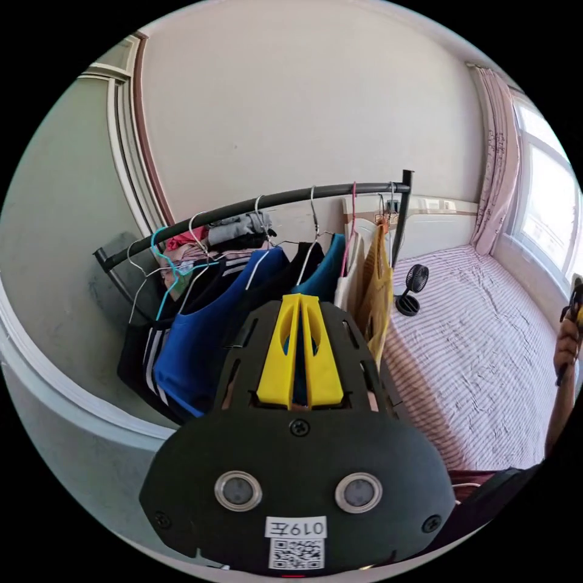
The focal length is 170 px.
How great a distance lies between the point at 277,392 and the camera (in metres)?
0.062

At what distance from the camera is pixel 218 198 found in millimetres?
767

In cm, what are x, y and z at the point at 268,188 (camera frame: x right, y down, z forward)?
(-13.4, -56.0, 79.6)

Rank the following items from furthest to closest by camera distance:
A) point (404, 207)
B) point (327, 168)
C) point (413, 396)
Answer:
point (327, 168) → point (413, 396) → point (404, 207)

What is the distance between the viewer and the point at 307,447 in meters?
0.040

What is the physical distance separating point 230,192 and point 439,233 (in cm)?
161.3

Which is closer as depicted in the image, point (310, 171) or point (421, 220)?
point (310, 171)

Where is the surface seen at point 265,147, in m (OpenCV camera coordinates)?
(-0.137, -0.726, 0.649)

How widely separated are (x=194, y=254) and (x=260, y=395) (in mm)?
731

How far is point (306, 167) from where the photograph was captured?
2.475ft

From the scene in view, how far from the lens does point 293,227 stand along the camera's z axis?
0.975 metres

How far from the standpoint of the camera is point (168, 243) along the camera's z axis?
1.981 ft

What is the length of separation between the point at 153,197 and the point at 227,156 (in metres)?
0.429

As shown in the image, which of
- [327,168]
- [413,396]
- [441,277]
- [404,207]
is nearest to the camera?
[404,207]

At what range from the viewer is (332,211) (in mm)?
949

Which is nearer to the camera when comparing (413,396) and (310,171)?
(413,396)

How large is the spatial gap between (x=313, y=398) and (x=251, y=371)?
0.094 ft

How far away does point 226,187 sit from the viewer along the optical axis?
74.3 cm

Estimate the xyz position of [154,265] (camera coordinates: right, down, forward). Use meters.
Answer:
(-0.685, -0.144, 0.669)

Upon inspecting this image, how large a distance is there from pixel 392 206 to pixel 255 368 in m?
1.180

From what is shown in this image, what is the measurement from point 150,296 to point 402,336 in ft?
4.022

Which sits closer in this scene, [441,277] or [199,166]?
[199,166]

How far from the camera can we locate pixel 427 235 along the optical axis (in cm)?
107.7
